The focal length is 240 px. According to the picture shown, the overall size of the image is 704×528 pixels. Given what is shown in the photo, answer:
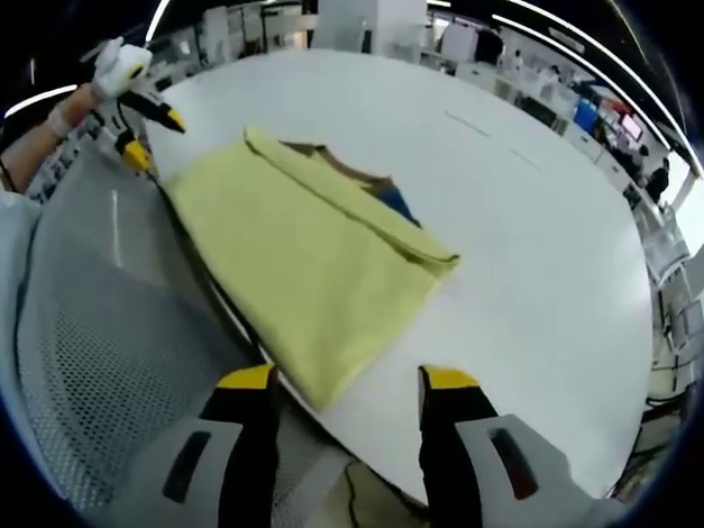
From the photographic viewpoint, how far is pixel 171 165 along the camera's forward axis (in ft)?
1.033

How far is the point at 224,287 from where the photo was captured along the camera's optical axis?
0.608ft

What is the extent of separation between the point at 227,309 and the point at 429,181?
0.282m

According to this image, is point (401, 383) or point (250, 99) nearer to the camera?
point (401, 383)

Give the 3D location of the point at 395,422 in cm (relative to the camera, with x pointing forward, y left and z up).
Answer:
(14.6, -3.3, -11.8)

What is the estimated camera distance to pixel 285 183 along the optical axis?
0.888 feet

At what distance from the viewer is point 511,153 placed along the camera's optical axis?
1.257ft

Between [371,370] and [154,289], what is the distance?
0.774 feet

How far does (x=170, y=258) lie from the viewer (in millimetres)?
214

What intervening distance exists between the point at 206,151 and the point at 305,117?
20.0 centimetres

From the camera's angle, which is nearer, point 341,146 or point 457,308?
point 457,308

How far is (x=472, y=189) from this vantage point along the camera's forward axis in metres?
0.294

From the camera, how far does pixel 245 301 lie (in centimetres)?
17.9

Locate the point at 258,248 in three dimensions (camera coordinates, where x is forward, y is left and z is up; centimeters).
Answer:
(21.3, 8.8, 1.4)

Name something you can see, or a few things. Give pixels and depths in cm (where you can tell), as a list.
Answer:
- round white table (544, 242): 25.1 cm
- thin pale strip (464, 120): 44.4 cm
- yellow garment (302, 258): 21.1 cm
- grey mesh sheet (94, 320)

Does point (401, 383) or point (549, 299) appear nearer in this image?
point (401, 383)

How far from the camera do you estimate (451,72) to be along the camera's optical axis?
2110mm

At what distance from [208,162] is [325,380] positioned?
336 millimetres
